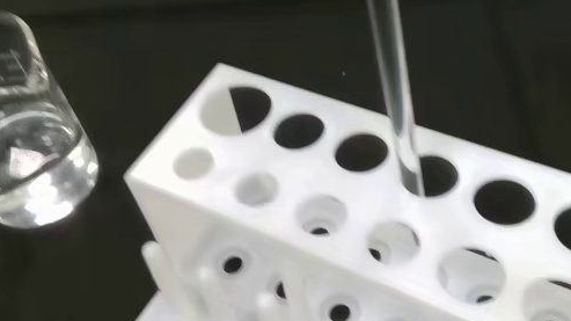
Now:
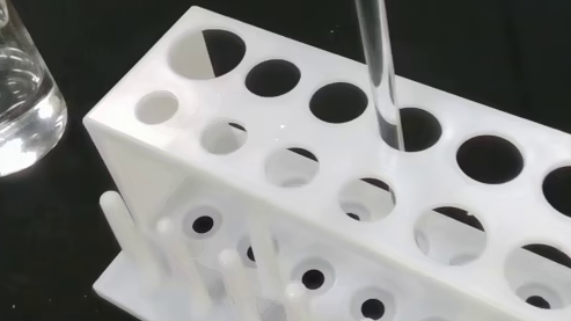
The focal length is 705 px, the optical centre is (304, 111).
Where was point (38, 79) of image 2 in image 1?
[71, 132]
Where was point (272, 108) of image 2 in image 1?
[300, 160]
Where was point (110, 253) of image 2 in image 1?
[145, 291]
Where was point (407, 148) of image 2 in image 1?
[426, 194]
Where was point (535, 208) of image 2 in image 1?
[548, 246]
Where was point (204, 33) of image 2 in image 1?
[231, 90]
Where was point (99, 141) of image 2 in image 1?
[139, 196]
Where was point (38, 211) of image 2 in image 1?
[75, 258]
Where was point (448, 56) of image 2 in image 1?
[454, 93]
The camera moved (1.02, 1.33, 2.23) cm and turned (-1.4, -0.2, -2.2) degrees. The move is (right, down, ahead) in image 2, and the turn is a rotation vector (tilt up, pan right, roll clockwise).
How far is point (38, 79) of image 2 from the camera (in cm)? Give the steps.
In image 1: (71, 132)
Lens distortion: small
Corrected for the turn = (71, 132) rotated by (1.4, 0.2, 2.2) degrees = (73, 106)
Shift in x = 73 - 38 = 35 px
Pixels from centre = 73 - 304 = -231 px
Depth = (focal length · move right - pixels from centre · move ahead) / shift = (705 · 1.02 - (-231) · 2.23) / 35 = (719.1 - (-515.13)) / 35 = 1234.23 / 35 = 35.3 cm
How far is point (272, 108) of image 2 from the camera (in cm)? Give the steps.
In image 1: (300, 160)
Lens distortion: small
Corrected for the turn = (300, 160) rotated by (1.4, 0.2, 2.2) degrees = (301, 143)
Shift in y = 143 - 108 = 35 px
Pixels from centre = 143 - 111 = 32 px
Depth = (focal length · move down - pixels from centre · move ahead) / shift = (705 · 1.33 - 32 · 2.23) / 35 = (937.65 - 71.36) / 35 = 866.29 / 35 = 24.8 cm
